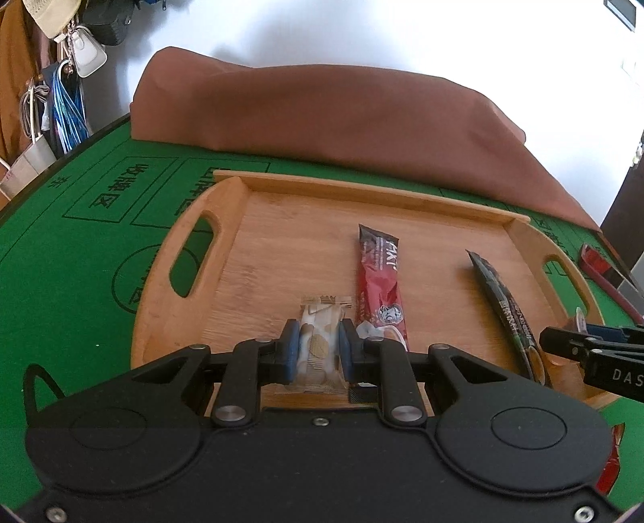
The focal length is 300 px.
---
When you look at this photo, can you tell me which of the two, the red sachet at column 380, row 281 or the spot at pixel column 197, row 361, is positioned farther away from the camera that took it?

the red sachet at column 380, row 281

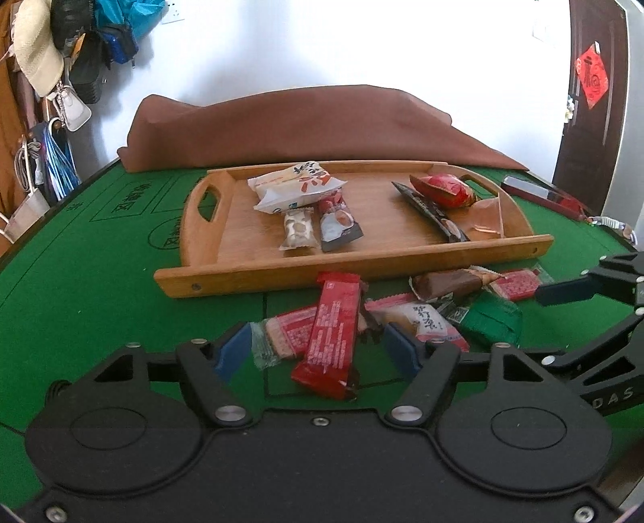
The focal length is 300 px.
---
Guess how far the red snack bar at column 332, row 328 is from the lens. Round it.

17 cm

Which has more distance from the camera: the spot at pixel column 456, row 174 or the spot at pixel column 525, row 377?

the spot at pixel column 456, row 174

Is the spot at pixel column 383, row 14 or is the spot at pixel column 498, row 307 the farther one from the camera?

the spot at pixel column 383, row 14

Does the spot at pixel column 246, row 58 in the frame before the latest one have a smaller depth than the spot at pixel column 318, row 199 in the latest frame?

nope

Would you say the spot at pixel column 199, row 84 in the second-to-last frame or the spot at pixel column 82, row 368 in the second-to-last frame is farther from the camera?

the spot at pixel column 199, row 84 in the second-to-last frame

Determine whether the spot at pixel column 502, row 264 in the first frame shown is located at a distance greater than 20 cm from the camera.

yep

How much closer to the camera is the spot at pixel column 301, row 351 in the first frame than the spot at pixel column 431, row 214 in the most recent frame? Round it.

17 cm

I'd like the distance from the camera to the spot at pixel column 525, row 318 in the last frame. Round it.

20 cm

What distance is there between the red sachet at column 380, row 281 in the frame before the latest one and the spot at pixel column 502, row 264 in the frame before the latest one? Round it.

15 cm

